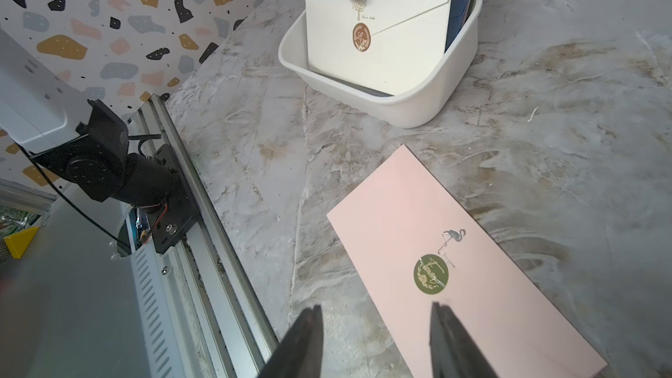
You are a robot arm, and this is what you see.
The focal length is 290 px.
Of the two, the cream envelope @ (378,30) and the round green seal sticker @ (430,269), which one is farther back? the cream envelope
